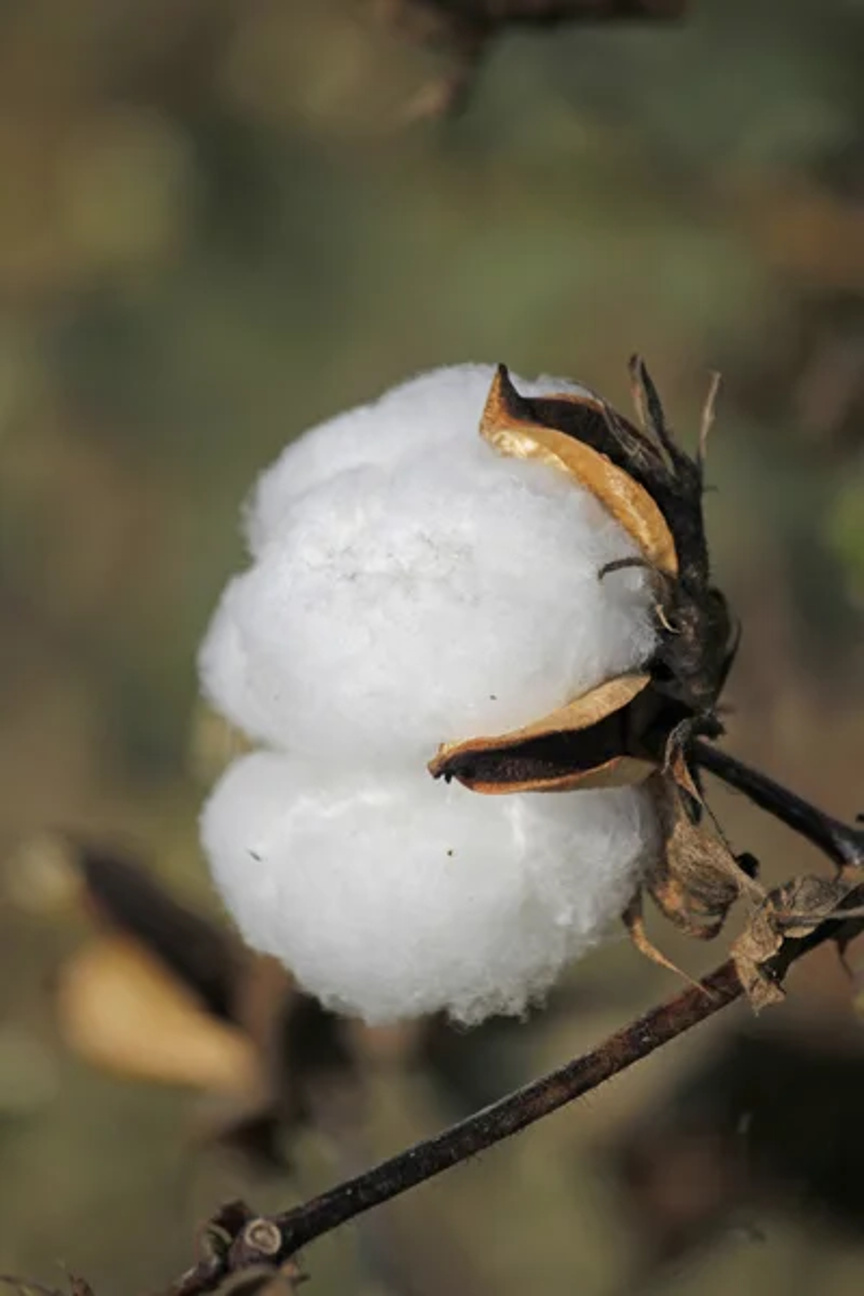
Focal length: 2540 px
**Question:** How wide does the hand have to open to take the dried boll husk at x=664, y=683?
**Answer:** 3.8 cm

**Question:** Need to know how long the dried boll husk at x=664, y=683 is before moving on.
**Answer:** 6.8 cm

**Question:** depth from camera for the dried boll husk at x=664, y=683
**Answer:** 30.6 cm

